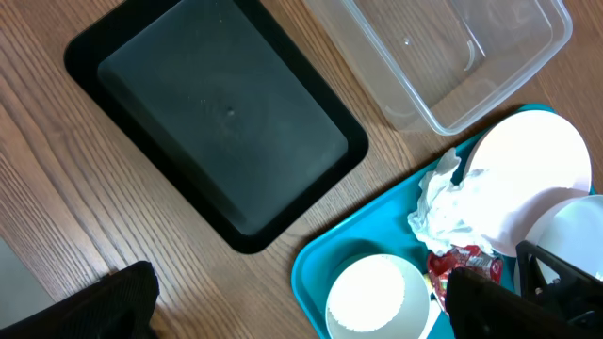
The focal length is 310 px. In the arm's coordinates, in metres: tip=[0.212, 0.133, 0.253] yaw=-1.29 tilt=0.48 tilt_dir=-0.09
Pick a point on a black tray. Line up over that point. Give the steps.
Black tray: at (252, 179)
Where the gripper would land: (259, 196)
Error right in the picture: about -0.008 m
Error up in the picture: about 0.019 m
Picture right, in the arm's axes = (cos(yaw), sin(yaw)) = (cos(-1.29), sin(-1.29)) = (0.277, -0.961)
Picture up, in the arm's axes = (-sin(yaw), cos(yaw)) = (0.961, 0.277)
Move = error right * picture right + error up * picture up = -0.008 * (0.277, -0.961) + 0.019 * (0.961, 0.277) = (0.016, 0.013) m
Target = tip + move = (0.212, 0.133) + (0.016, 0.013) = (0.228, 0.146) m
Distance to move = sqrt(0.016^2 + 0.013^2) = 0.021 m
Lined up to begin with (within 0.02 m)? 0.021 >= 0.02, so no
